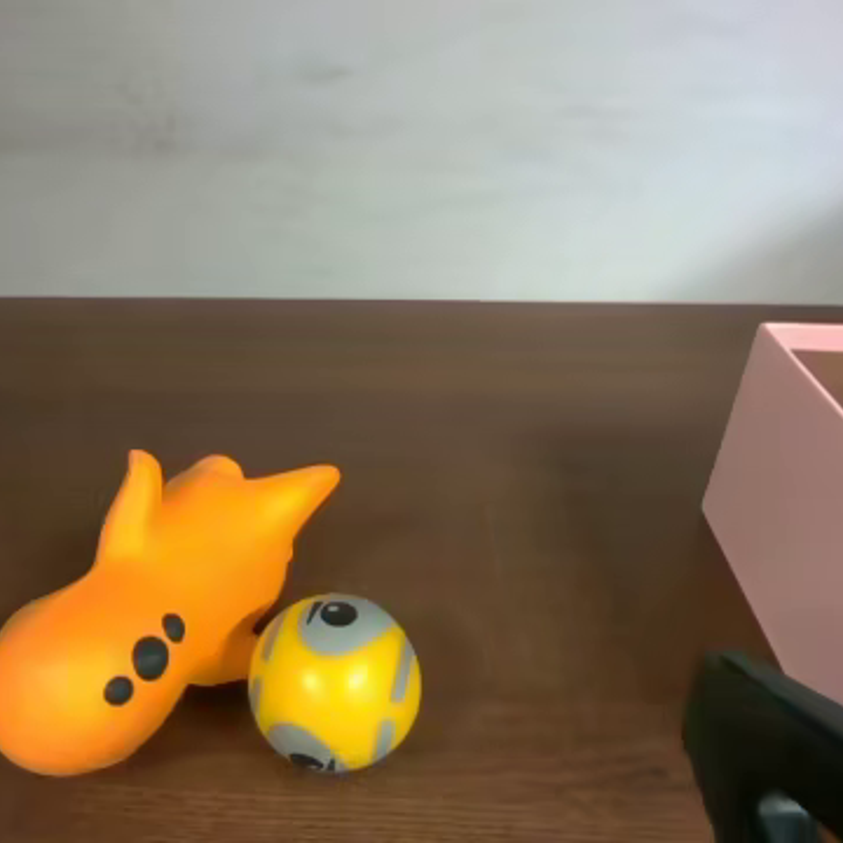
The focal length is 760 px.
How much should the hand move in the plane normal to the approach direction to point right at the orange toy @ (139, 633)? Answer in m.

0.061 m to the left; 0.096 m down

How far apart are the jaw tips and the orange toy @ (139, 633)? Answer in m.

0.165 m

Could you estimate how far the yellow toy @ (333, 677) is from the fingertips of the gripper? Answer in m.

0.152 m

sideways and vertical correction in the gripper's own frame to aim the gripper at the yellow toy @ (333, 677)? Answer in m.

0.001 m to the right; 0.105 m down

